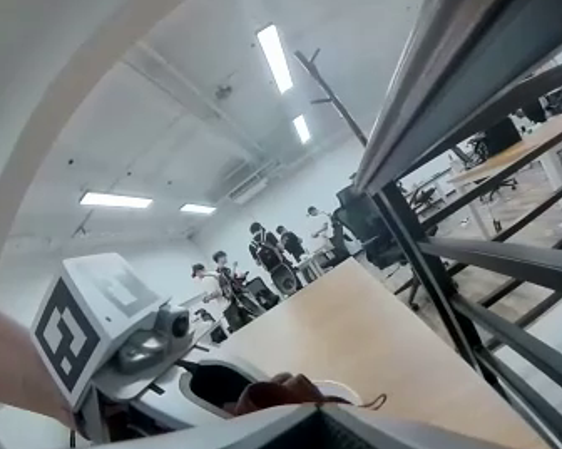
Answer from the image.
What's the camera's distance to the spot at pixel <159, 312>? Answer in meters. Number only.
0.171
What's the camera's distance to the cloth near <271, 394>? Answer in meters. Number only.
0.124
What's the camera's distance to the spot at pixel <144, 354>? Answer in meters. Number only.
0.140
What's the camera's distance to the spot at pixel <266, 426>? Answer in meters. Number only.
0.069
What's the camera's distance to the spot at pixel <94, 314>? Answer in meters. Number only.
0.124
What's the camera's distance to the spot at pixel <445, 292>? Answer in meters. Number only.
0.494
